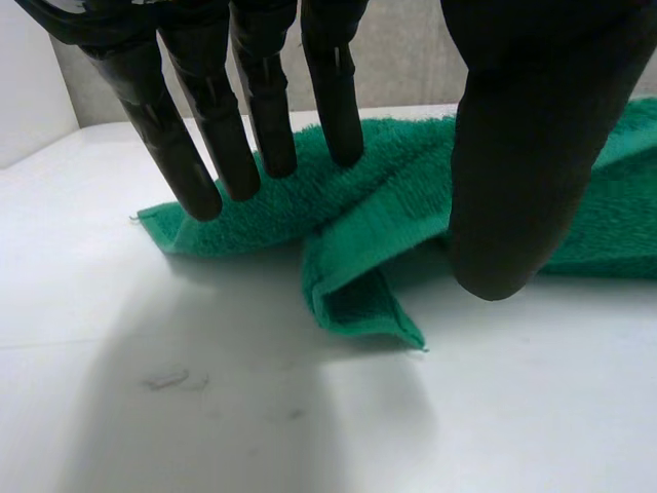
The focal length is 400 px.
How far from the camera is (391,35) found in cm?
62.7

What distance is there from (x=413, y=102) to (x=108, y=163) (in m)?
0.48

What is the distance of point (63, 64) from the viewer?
1.959 ft

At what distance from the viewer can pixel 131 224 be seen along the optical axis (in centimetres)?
31.2

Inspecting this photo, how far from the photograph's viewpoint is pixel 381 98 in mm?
672

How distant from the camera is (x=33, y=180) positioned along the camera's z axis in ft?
1.36

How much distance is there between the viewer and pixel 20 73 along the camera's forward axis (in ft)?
1.65

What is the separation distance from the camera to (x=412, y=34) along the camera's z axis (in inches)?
24.80

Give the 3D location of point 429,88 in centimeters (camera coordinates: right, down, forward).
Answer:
(16.8, -27.0, 67.4)

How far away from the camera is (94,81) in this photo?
0.61 m

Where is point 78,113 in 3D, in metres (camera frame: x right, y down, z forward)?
(-0.395, -0.215, 0.629)

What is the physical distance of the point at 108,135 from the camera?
57.3 cm

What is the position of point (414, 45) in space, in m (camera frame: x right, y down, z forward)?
(0.135, -0.326, 0.638)

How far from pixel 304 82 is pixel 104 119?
0.33m
